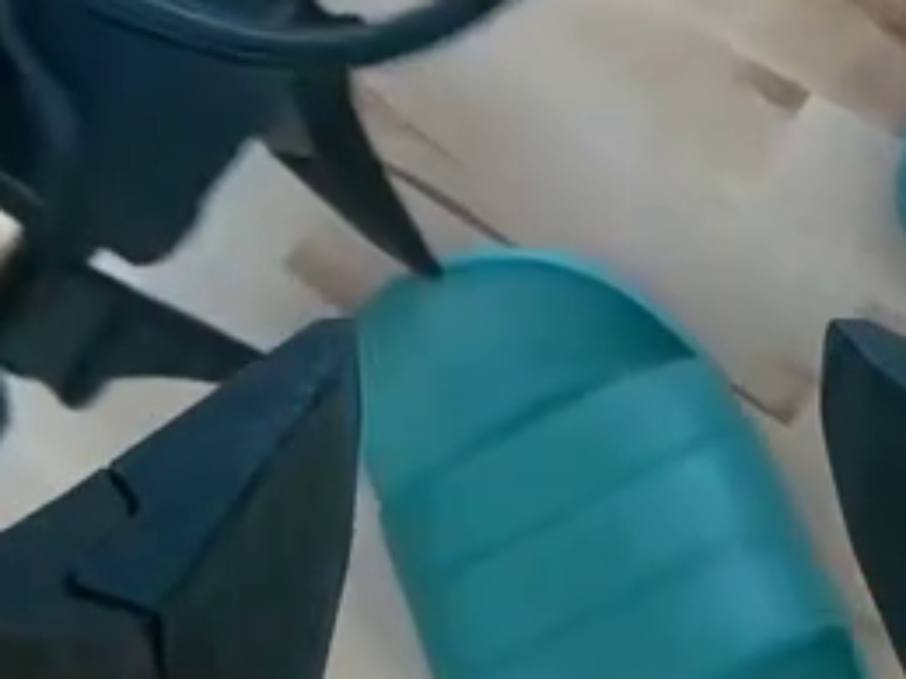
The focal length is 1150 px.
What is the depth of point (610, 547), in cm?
29.7
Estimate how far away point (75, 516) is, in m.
0.070
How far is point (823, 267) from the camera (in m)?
0.327
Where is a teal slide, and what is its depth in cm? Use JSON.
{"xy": [624, 600], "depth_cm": 29.3}
